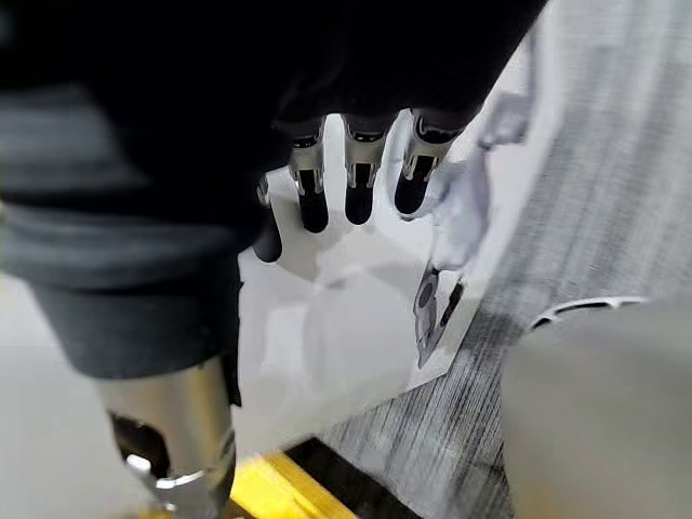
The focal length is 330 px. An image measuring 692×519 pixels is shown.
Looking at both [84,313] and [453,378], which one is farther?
[453,378]

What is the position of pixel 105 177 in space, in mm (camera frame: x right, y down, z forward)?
(-31, -12, 43)

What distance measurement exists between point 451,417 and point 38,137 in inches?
23.74

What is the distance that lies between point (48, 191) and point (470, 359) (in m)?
0.568

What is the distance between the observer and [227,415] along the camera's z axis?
7.1 cm

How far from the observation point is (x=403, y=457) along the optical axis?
581mm

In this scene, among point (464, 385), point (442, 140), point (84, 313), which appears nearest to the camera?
point (84, 313)

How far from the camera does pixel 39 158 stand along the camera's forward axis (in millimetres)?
40

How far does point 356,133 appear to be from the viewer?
0.124 meters

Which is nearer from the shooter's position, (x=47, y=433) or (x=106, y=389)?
(x=106, y=389)

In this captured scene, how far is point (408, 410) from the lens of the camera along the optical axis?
1.880 feet

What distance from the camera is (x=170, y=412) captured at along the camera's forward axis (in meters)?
0.061

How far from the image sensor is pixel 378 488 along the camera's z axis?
60.1 cm

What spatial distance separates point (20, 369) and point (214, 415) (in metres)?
0.071

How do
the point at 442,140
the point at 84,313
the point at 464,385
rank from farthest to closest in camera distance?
the point at 464,385 > the point at 442,140 > the point at 84,313

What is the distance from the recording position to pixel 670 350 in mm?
141

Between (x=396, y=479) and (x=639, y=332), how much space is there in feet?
1.823

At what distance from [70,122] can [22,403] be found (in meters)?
0.101

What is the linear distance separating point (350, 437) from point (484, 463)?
0.795ft

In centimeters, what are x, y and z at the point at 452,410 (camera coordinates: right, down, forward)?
(18.9, 23.0, 53.3)

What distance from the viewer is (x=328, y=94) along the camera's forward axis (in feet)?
0.217

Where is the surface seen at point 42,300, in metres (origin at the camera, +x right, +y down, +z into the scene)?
(-0.047, 0.005, 0.051)

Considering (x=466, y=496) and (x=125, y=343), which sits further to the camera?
(x=466, y=496)
